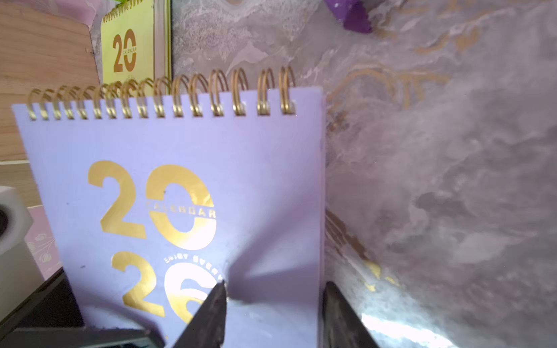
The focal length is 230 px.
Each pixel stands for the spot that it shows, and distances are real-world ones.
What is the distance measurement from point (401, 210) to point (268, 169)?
2.26 inches

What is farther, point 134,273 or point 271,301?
point 134,273

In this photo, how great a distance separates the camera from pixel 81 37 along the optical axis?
1.058ft

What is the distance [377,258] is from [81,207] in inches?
5.63

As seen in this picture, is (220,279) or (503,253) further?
(220,279)

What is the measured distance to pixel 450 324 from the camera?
0.090 meters

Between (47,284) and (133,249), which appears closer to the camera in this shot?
(133,249)

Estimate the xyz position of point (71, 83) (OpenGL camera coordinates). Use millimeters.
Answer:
(-292, 119, -302)

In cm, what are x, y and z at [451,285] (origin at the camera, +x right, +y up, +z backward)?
(6.5, -3.9, -8.8)

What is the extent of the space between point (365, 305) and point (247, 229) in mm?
68

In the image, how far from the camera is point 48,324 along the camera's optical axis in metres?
0.137

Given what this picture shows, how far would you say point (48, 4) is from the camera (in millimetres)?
314

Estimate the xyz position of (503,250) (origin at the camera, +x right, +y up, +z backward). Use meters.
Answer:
(0.075, -0.024, -0.078)

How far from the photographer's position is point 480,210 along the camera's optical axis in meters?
0.080

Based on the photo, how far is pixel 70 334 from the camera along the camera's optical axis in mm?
120

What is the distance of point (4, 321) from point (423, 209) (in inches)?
9.12

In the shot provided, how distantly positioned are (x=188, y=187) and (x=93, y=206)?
5.7 centimetres

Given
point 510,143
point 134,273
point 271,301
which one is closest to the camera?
point 510,143

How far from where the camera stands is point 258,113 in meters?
0.075

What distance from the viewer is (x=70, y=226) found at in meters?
0.117

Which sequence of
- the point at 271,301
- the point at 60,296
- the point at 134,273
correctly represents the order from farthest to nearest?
the point at 60,296
the point at 134,273
the point at 271,301

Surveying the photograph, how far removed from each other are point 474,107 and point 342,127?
0.045m

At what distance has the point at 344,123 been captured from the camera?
10.3 centimetres
